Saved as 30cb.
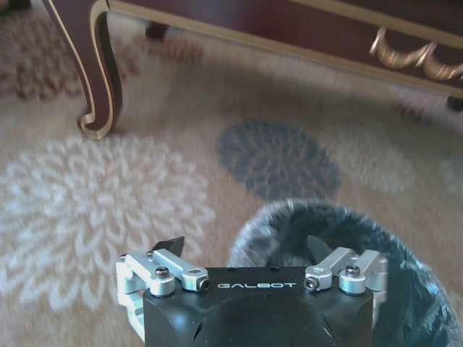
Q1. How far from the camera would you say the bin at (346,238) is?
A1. Approx. 35.4 cm

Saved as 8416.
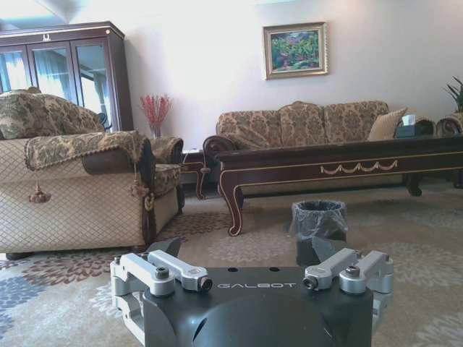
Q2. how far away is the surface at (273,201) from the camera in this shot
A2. Approx. 267.9 cm

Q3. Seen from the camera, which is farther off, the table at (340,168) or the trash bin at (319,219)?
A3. The table

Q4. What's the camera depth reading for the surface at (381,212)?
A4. Approx. 200.0 cm

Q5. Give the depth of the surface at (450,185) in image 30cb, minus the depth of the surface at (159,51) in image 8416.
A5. -270.7 cm

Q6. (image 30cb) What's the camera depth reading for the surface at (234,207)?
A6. Approx. 65.3 cm

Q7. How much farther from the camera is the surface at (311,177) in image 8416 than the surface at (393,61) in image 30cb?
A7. 109.6 cm

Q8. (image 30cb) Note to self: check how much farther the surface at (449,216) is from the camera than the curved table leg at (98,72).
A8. Approx. 22.6 cm

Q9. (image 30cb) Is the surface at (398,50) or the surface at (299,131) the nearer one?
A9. The surface at (398,50)

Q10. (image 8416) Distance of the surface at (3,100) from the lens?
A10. Approx. 149.9 cm

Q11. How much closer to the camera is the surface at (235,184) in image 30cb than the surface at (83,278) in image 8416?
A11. 60.4 cm

